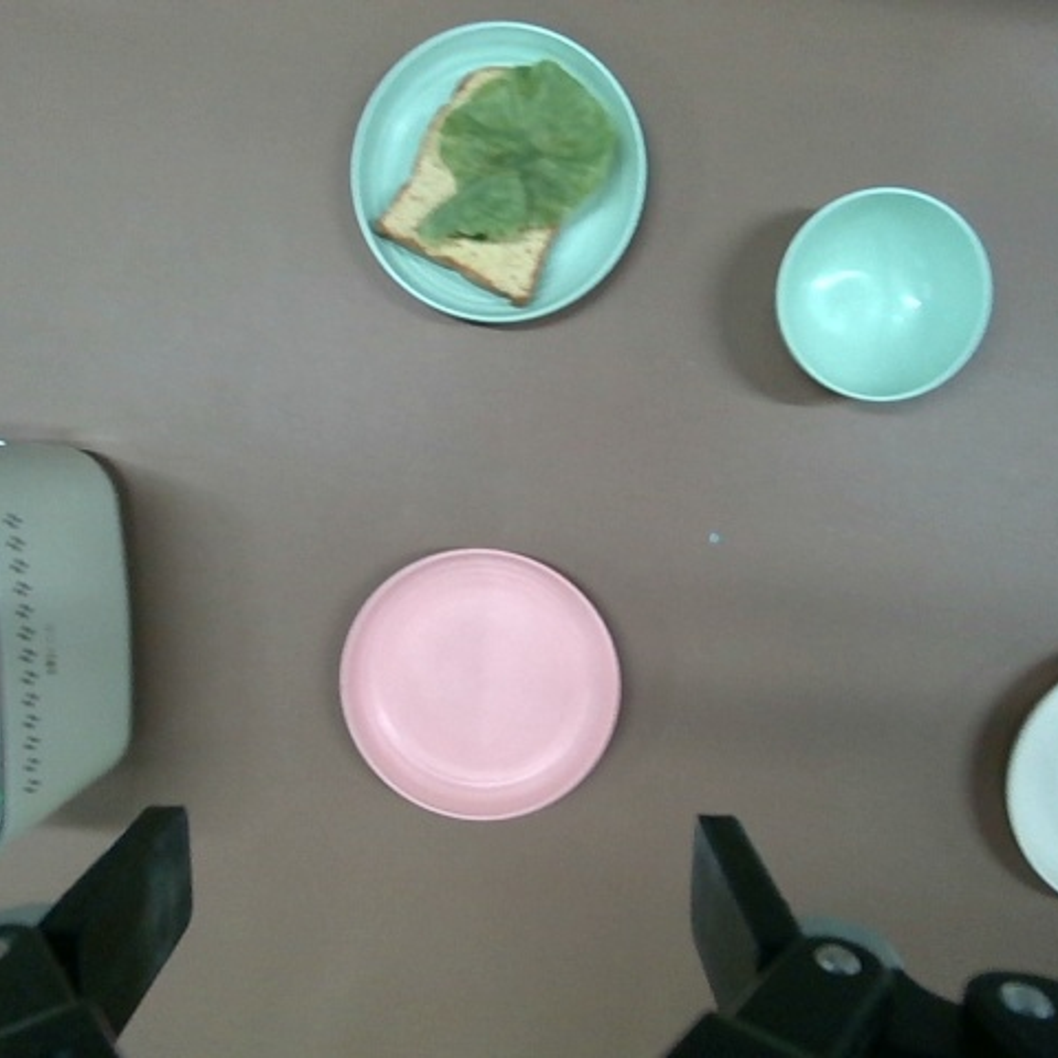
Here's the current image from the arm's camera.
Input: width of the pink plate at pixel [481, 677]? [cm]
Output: 20.1 cm
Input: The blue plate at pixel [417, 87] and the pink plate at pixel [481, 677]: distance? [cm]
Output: 41.8 cm
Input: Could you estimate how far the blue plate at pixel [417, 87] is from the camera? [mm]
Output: 584 mm
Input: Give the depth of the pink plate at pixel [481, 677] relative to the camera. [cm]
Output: 63.0 cm
